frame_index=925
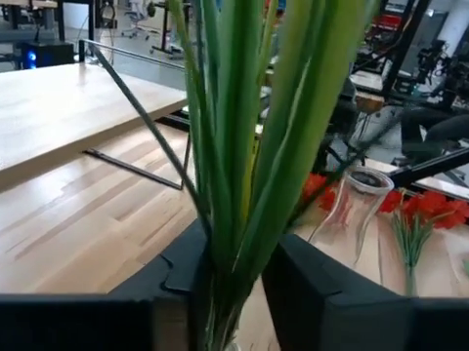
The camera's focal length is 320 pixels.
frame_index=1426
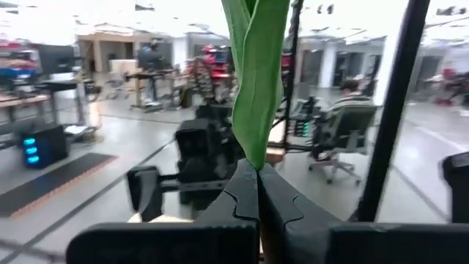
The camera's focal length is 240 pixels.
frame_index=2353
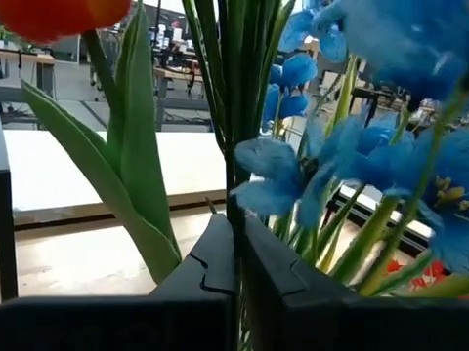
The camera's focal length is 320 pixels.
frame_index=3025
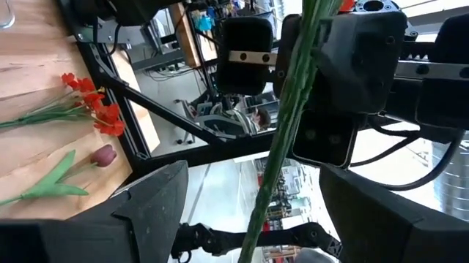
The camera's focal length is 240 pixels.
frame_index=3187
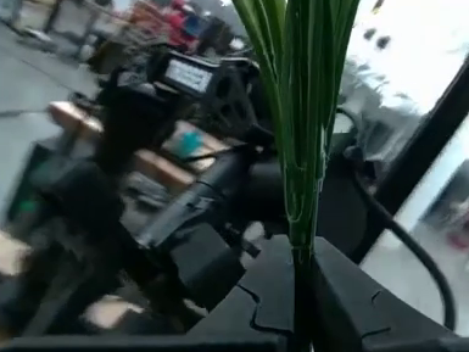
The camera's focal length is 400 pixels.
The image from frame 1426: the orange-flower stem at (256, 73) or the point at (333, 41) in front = The orange-flower stem at (256, 73)
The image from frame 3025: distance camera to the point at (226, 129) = 2852 mm
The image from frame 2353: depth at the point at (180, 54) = 3798 mm
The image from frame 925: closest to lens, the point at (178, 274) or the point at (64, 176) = The point at (178, 274)
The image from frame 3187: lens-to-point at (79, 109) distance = 1714 mm
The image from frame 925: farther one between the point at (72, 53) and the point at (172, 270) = The point at (72, 53)
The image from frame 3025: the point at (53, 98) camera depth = 397 mm
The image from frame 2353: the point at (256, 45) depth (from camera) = 88 mm
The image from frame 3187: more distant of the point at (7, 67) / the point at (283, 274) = The point at (7, 67)
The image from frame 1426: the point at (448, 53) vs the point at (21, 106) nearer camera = The point at (21, 106)
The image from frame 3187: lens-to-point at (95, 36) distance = 5290 mm
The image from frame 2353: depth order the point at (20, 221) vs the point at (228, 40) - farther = The point at (20, 221)
